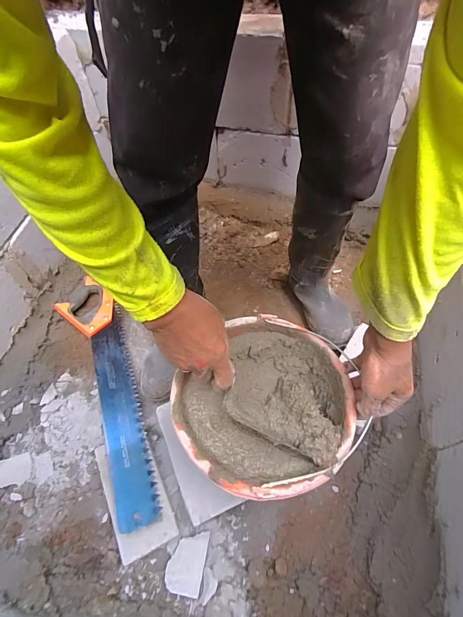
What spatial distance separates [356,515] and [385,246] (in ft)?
1.700

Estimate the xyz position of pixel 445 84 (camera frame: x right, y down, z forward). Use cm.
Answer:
(13.3, -13.9, 20.6)

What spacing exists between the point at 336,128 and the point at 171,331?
32.5cm

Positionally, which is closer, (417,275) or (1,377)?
(417,275)

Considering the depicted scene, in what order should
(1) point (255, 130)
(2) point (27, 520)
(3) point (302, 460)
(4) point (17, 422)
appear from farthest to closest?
(1) point (255, 130), (4) point (17, 422), (2) point (27, 520), (3) point (302, 460)

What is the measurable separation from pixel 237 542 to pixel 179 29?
0.748m

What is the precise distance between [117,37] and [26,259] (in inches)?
20.50

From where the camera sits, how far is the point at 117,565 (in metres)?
0.568

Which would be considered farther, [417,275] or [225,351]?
[225,351]

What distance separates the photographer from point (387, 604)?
1.655 ft

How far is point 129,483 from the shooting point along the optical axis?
593mm

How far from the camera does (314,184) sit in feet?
1.826

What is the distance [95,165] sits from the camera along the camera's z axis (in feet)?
0.911

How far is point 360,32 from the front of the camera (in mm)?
353

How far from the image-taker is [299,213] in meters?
0.639

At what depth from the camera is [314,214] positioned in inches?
23.83

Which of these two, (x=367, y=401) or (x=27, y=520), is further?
(x=27, y=520)

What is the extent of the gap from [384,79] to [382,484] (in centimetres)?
62.8

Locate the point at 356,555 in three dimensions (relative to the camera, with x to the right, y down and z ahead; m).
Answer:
(0.208, 0.413, 0.567)

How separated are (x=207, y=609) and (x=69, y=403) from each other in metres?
0.445

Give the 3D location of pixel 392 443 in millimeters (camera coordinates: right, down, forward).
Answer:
(300, 251, 627)

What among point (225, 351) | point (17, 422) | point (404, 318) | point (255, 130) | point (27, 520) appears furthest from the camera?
point (255, 130)

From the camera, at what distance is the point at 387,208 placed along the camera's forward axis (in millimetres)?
301
